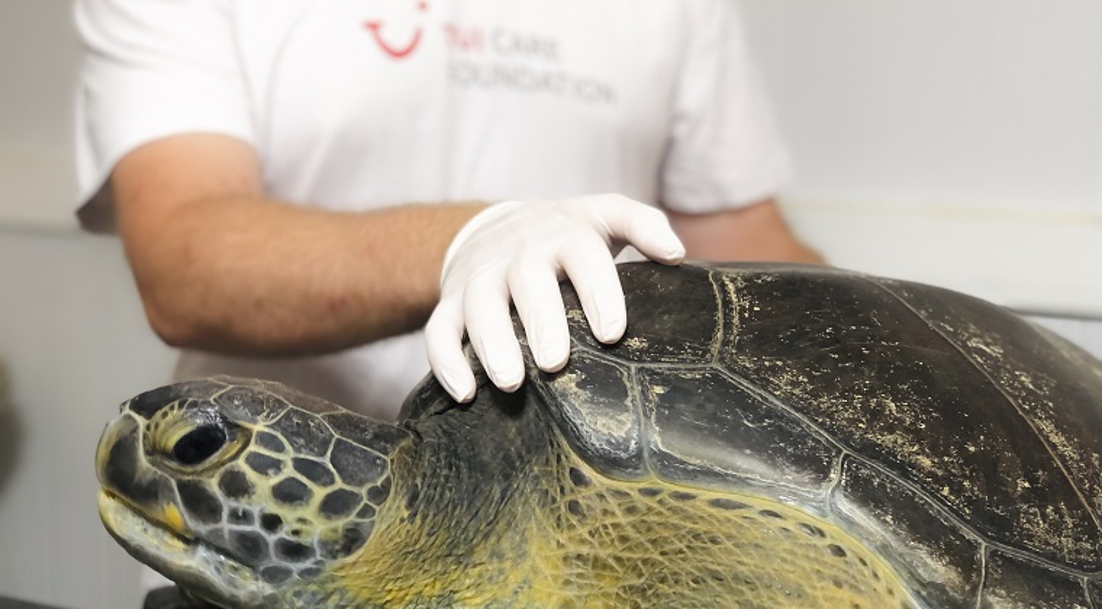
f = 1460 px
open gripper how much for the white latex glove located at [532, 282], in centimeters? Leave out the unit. 10.0
